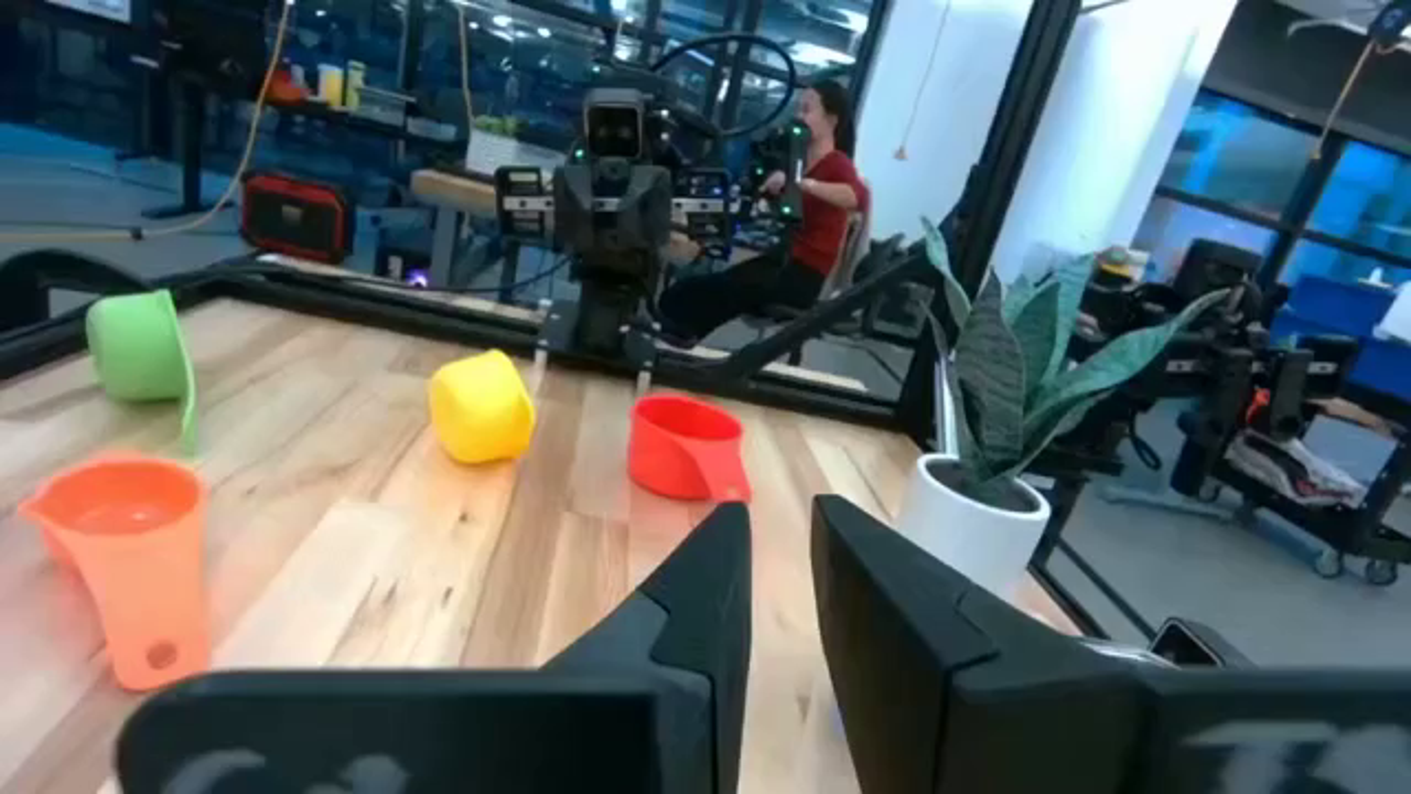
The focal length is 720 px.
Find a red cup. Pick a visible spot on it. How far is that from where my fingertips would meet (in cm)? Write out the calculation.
Where the fingertips would meet: pixel (778, 529), depth ≈ 11.0 cm
Red cup: pixel (684, 448), depth ≈ 51.5 cm
Forward = object depth − fingertip depth = 51.5 − 11.0 = 40.5 cm
Right of the fingertips ≈ -3.0 cm
Down from the fingertips ≈ 1.3 cm
Total distance = √(forward² + right² + down²) = √(40.5² + (-3.0)² + 1.3²) = 40.6 cm
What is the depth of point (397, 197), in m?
3.489
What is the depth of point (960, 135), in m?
4.371
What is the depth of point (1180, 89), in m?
4.089
